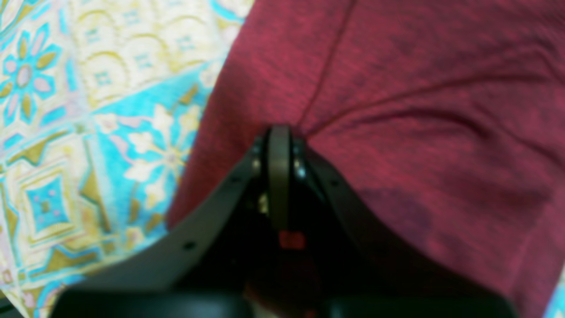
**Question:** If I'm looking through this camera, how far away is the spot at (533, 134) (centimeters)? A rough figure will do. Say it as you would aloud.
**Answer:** eleven centimetres

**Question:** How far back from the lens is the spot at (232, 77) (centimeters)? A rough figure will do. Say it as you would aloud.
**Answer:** thirteen centimetres

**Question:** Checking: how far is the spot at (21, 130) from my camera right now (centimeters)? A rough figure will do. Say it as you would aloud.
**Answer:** fifteen centimetres

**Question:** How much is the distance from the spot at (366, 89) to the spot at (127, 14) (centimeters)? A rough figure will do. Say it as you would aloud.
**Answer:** fourteen centimetres

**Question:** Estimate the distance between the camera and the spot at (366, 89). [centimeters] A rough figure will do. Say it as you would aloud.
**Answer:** twelve centimetres

